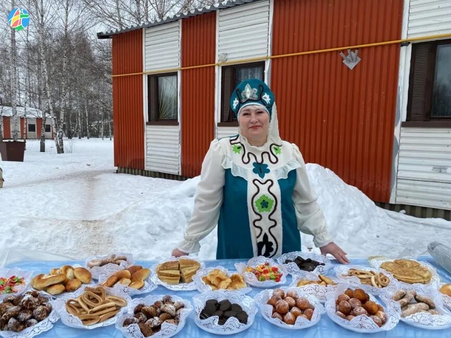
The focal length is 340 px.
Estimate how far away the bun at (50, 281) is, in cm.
156.7
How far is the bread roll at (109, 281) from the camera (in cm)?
158.9
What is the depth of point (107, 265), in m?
1.715
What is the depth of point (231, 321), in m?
1.383
